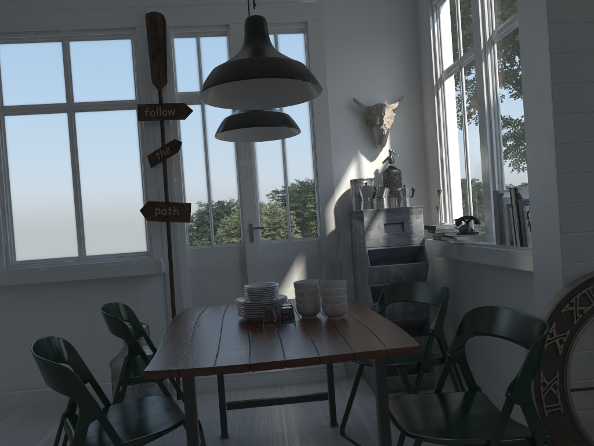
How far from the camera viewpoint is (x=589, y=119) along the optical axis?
256cm

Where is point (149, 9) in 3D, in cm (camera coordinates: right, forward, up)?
(-133, 464, 201)

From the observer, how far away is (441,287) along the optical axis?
3.32 metres

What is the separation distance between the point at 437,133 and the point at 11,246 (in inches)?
155

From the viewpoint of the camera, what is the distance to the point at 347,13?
4.81m

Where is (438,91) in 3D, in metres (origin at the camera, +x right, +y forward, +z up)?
(1.24, 4.51, 1.23)

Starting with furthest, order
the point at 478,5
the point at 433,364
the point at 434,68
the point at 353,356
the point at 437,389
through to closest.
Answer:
1. the point at 434,68
2. the point at 478,5
3. the point at 433,364
4. the point at 437,389
5. the point at 353,356

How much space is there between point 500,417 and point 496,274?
1.85 m

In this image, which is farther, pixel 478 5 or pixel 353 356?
pixel 478 5

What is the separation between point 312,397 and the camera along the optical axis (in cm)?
363

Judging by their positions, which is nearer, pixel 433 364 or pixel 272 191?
pixel 433 364

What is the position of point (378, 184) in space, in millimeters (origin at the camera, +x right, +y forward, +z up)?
(770, 4860, 453)

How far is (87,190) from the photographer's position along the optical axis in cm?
469

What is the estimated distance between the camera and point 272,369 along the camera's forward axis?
1993mm

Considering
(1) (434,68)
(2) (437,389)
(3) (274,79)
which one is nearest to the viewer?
(2) (437,389)

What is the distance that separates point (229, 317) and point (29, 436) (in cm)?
207

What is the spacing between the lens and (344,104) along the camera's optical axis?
482 centimetres

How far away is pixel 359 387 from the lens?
4432 millimetres

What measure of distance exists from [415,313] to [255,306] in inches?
73.2

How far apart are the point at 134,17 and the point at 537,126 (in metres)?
3.62

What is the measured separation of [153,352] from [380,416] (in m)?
2.20

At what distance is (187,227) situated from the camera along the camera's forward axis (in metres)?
4.77

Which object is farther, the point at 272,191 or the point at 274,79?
the point at 272,191
